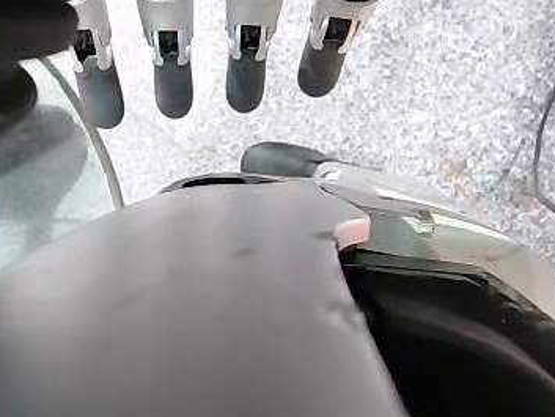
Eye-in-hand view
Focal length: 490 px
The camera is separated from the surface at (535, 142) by 65.7 cm.
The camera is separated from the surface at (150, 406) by 6.7 cm.
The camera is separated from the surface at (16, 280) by 9.2 cm.
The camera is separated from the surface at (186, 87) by 20.0 cm.
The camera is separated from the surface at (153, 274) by 9.4 cm.
